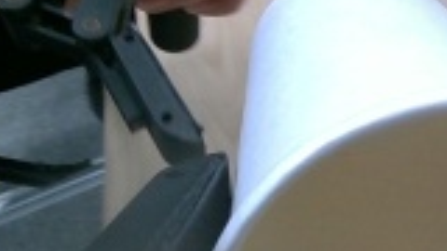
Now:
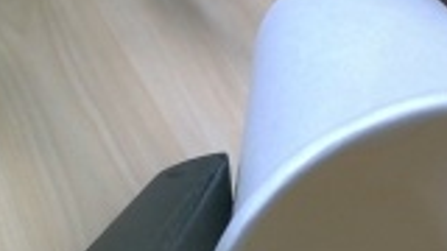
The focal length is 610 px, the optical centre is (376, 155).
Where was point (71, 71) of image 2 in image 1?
hidden
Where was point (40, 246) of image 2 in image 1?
out of view
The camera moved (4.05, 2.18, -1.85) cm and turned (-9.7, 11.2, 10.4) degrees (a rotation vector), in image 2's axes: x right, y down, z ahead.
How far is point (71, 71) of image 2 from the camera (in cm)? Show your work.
Match in image 1: hidden, so can't triangulate
Depth by eye ~ 28.2 cm
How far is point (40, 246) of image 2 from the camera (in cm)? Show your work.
Match in image 1: out of view, so can't triangulate
Depth by eye ~ 23.2 cm
